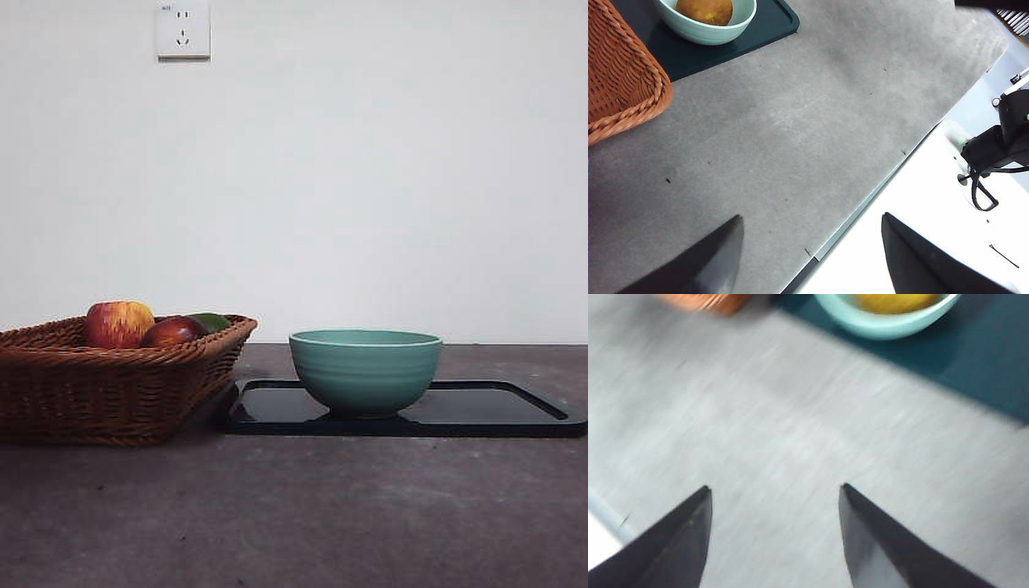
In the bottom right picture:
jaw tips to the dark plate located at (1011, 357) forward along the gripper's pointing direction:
8.1 inches
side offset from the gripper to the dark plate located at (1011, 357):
right: 7.3 inches
